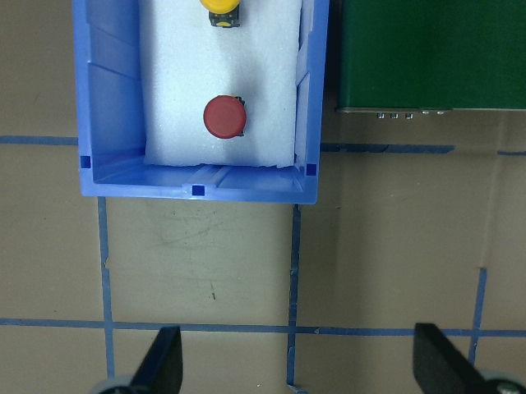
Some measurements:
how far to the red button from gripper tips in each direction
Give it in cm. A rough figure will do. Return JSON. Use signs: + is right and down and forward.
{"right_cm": -5, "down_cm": -11, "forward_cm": 19}
